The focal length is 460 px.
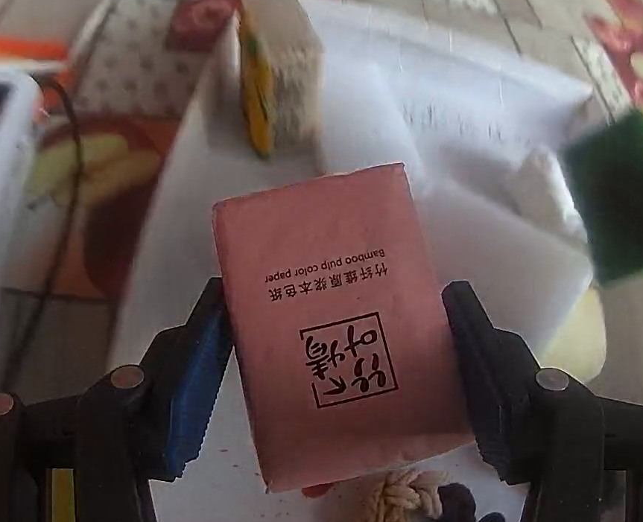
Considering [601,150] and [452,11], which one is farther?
[452,11]

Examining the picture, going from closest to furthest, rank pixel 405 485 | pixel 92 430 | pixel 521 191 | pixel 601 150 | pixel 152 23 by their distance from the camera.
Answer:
pixel 92 430, pixel 601 150, pixel 405 485, pixel 521 191, pixel 152 23

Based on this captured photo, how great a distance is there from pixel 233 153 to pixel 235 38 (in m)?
0.06

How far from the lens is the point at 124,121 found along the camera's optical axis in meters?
0.23

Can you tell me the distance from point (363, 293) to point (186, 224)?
11.5 cm

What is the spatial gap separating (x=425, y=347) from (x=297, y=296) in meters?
0.03

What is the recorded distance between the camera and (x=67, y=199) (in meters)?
0.20

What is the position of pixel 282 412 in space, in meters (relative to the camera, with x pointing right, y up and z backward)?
(-0.008, -0.033, -0.095)

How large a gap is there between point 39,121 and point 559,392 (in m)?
0.25

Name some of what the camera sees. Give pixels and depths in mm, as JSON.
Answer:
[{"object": "pink tissue pack", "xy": [335, 321], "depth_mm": 98}]

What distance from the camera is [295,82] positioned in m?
0.18

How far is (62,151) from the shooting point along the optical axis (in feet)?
0.70

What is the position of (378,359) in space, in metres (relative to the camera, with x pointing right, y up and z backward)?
(0.012, -0.021, -0.096)

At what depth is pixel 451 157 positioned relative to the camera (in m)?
0.26

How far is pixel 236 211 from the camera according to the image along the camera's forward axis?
0.357 feet

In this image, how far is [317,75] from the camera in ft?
0.61

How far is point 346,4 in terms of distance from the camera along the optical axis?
24.3 centimetres

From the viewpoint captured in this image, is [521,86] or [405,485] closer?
[405,485]
